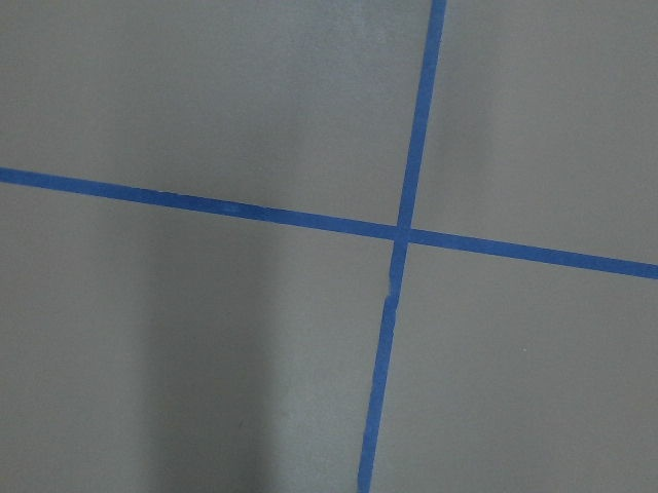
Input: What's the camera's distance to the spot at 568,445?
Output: 348 mm.
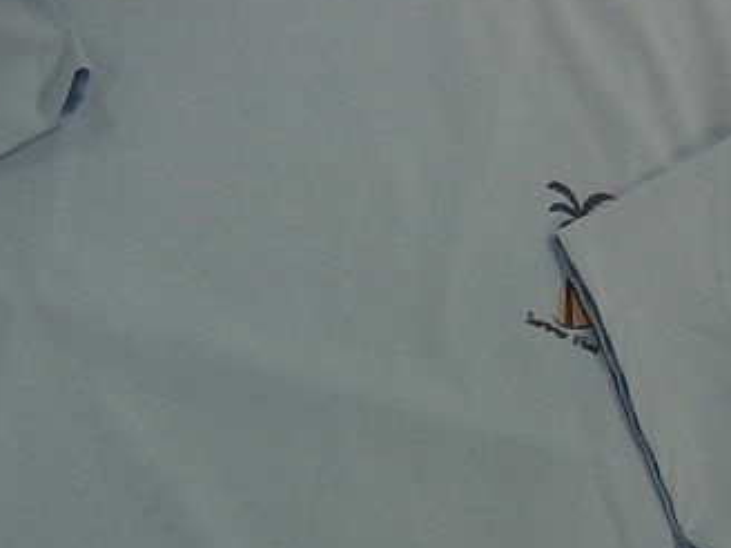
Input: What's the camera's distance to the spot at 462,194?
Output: 404 mm.
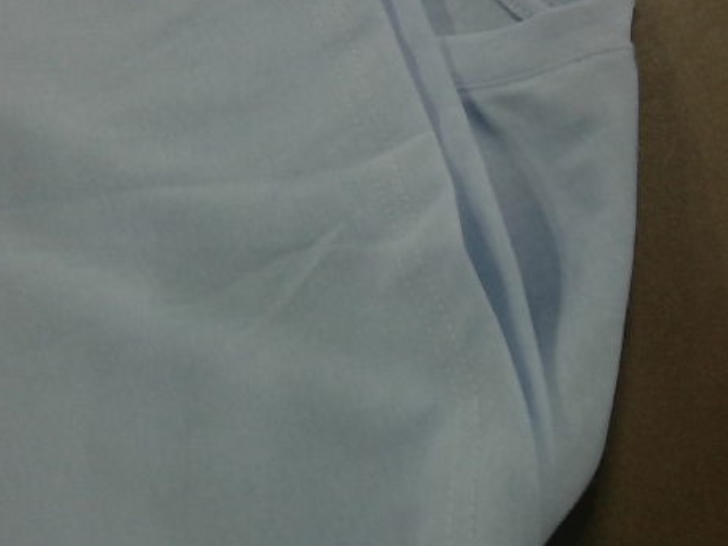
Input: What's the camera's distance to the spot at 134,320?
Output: 218 mm.
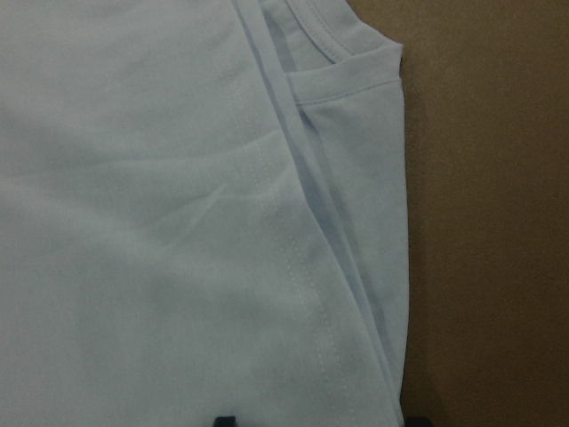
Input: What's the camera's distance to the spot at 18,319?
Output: 196 mm.
